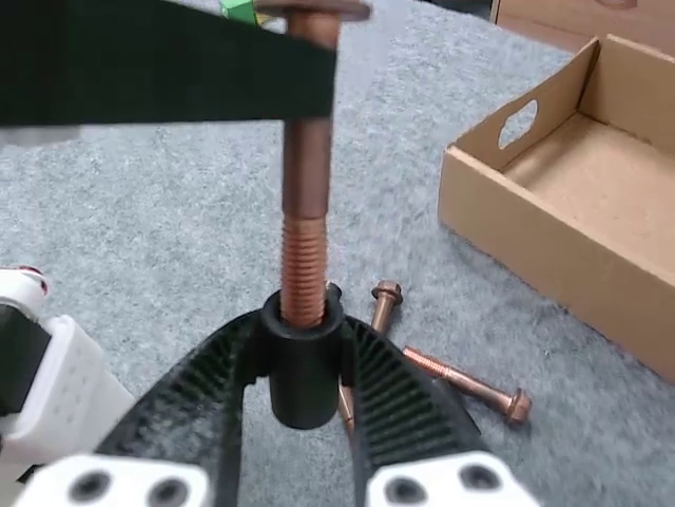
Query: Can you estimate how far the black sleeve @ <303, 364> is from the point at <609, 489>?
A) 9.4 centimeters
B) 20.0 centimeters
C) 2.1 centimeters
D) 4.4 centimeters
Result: B)
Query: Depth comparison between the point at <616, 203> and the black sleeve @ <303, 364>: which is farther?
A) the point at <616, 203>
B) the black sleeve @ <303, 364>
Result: A)
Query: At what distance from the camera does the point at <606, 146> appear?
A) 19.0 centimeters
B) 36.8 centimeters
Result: B)
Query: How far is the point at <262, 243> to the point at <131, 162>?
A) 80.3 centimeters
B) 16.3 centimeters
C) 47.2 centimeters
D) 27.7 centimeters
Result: B)
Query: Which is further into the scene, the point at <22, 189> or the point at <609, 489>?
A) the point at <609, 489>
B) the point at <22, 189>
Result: B)
